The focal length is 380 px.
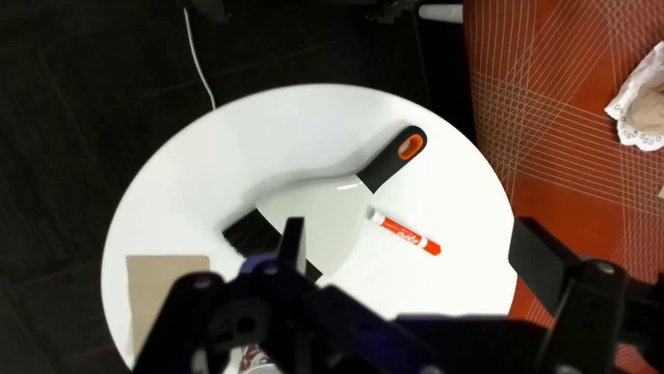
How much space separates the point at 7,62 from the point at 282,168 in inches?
39.94

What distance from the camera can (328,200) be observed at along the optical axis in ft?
1.580

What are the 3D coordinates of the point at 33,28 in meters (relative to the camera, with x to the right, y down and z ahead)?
(-0.792, -0.421, 1.002)

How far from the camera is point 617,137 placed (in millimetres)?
849

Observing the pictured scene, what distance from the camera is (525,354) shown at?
8.4cm

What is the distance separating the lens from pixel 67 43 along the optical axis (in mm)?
1023

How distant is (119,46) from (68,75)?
162 millimetres

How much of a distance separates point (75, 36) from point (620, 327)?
1281 millimetres

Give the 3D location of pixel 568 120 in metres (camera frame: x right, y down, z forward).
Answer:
(0.505, -0.148, 0.826)

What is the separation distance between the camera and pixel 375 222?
526mm

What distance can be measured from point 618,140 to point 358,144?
702 millimetres

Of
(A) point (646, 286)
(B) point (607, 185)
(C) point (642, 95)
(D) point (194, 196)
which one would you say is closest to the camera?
(A) point (646, 286)

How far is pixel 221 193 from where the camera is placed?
491 millimetres

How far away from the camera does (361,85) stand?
116.1 cm

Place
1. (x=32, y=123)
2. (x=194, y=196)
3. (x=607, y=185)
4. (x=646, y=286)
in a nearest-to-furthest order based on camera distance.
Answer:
(x=646, y=286), (x=194, y=196), (x=607, y=185), (x=32, y=123)

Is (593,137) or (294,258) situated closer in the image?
(294,258)

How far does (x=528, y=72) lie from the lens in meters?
0.788

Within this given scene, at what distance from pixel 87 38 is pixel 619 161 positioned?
1.369m

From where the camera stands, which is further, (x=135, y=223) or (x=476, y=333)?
(x=135, y=223)

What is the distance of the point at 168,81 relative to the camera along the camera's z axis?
1084mm

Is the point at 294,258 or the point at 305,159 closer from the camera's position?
the point at 294,258

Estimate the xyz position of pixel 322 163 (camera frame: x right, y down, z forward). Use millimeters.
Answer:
(-17, -32, 497)

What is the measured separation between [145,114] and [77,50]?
0.230 meters
